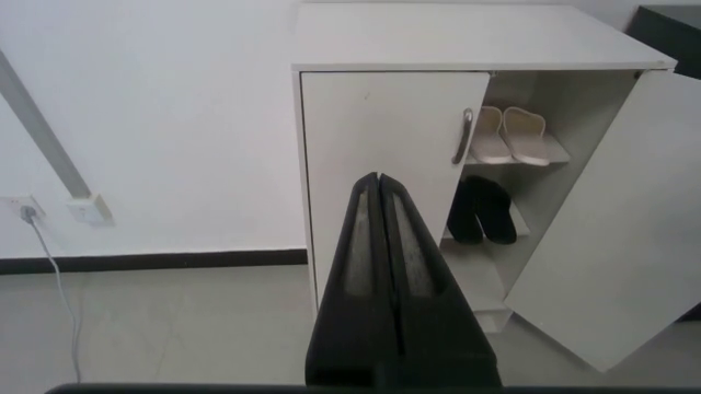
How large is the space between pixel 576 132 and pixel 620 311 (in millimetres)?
376

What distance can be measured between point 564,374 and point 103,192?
52.60 inches

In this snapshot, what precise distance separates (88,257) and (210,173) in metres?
0.540

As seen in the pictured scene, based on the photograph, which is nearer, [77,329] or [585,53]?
[585,53]

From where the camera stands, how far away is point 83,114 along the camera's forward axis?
0.785 meters

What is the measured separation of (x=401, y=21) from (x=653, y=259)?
0.605m

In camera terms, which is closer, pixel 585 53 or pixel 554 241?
pixel 585 53

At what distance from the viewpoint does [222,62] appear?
73.1cm

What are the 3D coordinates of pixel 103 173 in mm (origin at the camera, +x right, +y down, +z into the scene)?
(-616, -71, 893)

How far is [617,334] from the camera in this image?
75.9cm

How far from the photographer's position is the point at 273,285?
44.09 inches

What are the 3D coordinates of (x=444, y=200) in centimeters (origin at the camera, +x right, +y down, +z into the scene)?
(16.4, -0.2, 62.8)

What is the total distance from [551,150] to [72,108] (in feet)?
3.318

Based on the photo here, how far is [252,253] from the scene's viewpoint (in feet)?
3.683

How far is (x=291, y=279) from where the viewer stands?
113.4cm

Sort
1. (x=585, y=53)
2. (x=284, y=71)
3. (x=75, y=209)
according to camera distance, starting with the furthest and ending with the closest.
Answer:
(x=75, y=209) → (x=284, y=71) → (x=585, y=53)

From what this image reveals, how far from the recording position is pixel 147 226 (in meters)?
1.027

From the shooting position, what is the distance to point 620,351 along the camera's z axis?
2.526ft

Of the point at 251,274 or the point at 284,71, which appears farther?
the point at 251,274

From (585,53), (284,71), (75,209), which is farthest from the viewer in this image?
(75,209)

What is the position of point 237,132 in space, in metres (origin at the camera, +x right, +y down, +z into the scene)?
(-0.263, -0.161, 0.839)

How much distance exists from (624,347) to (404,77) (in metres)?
0.754

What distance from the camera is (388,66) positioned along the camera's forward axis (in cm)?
44.8
